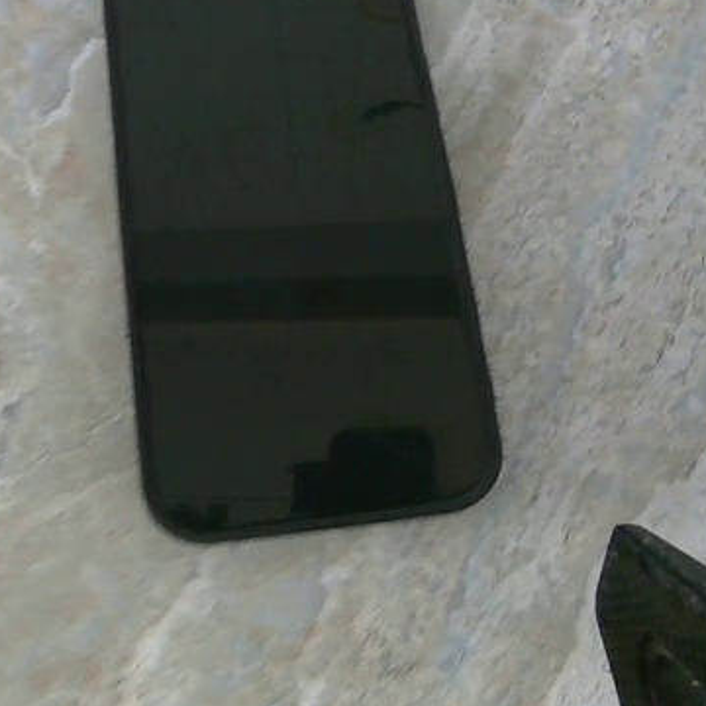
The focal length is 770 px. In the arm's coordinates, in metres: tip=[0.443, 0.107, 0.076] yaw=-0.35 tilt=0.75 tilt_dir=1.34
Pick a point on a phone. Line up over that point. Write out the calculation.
Phone: at (312, 377)
Spot straight below the gripper: (318, 550)
Gap right in the picture ≈ 0.000 m
Gap up in the picture ≈ 0.034 m
Picture right, in the arm's axes = (cos(yaw), sin(yaw)) = (cos(-0.35), sin(-0.35)) = (0.939, -0.343)
Picture up, in the arm's axes = (-sin(yaw), cos(yaw)) = (0.343, 0.939)
Move = gap right * picture right + gap up * picture up = 0.000 * (0.939, -0.343) + 0.034 * (0.343, 0.939) = (0.012, 0.032) m
New position = tip + move = (0.443, 0.107) + (0.012, 0.032) = (0.455, 0.139) m
Distance to move = sqrt(0.012^2 + 0.032^2) = 0.034 m
Lined up before the move (within 0.02 m)? 0.034 >= 0.02, so no
